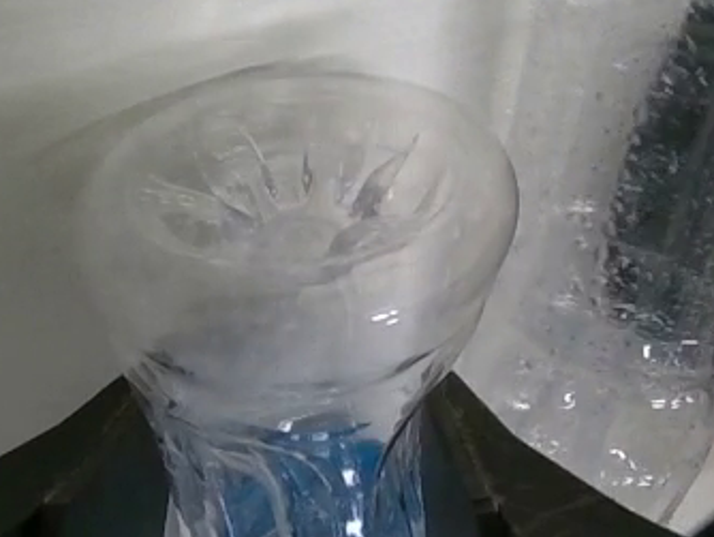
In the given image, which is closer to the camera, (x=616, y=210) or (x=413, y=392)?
(x=413, y=392)

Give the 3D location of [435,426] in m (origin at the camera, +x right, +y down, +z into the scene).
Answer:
(0.011, 0.022, 0.117)

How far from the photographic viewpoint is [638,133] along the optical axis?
20.5 cm

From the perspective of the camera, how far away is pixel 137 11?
124 mm

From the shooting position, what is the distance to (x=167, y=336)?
0.137m

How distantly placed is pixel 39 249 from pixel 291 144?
4.6 centimetres

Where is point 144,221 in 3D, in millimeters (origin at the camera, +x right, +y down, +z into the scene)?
(-35, -8, 136)

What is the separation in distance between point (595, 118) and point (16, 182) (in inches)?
5.38

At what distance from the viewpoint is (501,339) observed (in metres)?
0.229

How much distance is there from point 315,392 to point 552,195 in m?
0.099

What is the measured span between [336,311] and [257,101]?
0.038 metres

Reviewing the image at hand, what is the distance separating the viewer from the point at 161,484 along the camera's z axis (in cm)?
13.2

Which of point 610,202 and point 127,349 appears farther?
point 610,202

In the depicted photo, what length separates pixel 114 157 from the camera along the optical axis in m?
0.135

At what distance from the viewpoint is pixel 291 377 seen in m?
0.137

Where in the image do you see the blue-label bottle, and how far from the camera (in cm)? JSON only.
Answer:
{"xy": [298, 409], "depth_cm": 13.7}

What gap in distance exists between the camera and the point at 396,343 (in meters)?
0.146
